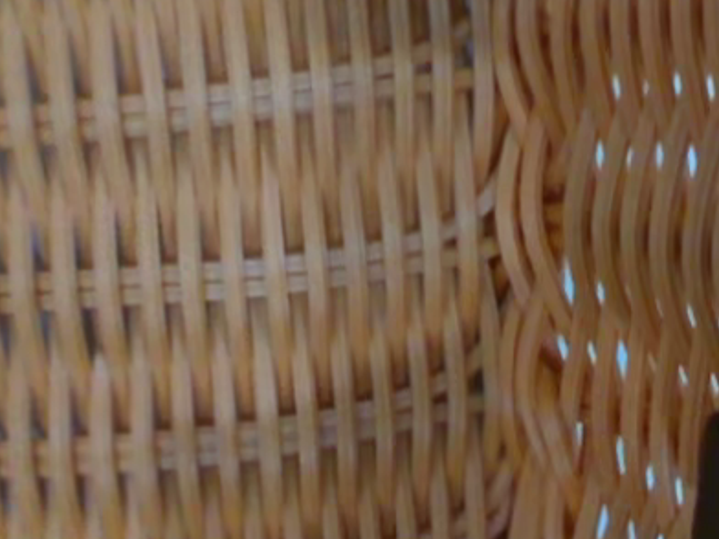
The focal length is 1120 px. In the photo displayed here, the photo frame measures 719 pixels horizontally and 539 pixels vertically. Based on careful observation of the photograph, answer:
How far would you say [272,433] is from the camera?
0.19 metres

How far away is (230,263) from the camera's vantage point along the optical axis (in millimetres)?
187

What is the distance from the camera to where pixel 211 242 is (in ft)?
0.61

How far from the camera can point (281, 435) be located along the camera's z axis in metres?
0.19

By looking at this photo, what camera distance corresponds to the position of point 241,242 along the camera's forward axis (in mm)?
186
